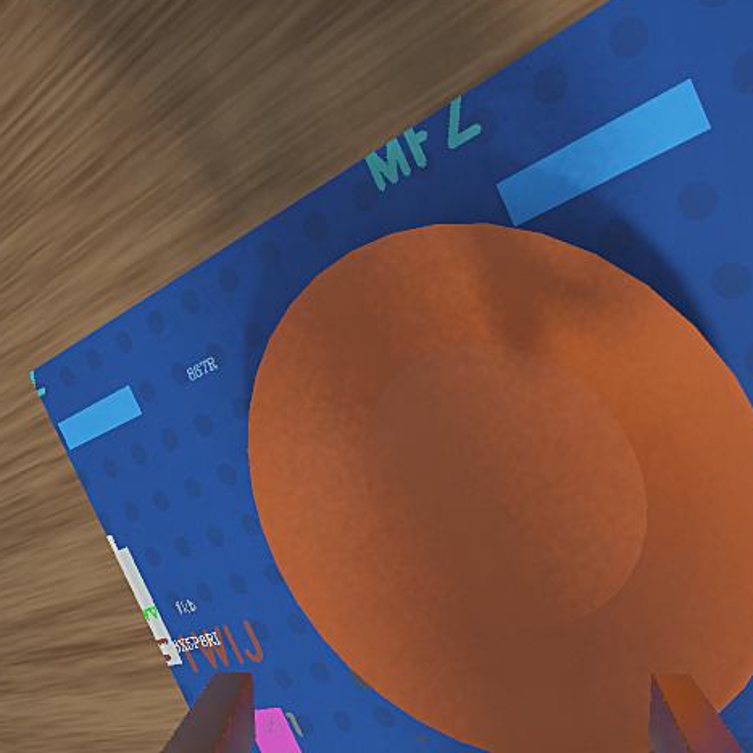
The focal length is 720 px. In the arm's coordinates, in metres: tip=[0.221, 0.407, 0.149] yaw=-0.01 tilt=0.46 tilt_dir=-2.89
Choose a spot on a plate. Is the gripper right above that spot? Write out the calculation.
Plate: at (516, 489)
Going straight down, the gripper lands at: (567, 529)
Gap right in the picture ~ -0.016 m
Gap up in the picture ~ 0.010 m
Picture right, in the arm's axes = (cos(yaw), sin(yaw)) = (cos(-0.01), sin(-0.01)) = (1.000, -0.010)
Picture up, in the arm's axes = (-sin(yaw), cos(yaw)) = (0.010, 1.000)
Move = gap right * picture right + gap up * picture up = -0.016 * (1.000, -0.010) + 0.010 * (0.010, 1.000) = (-0.016, 0.010) m
Goal = tip + move = (0.221, 0.407) + (-0.016, 0.010) = (0.205, 0.417) m
Length of the move = sqrt((-0.016)**2 + 0.010**2) = 0.019 m
Lined up (within 0.02 m)? 0.019 < 0.02, so yes
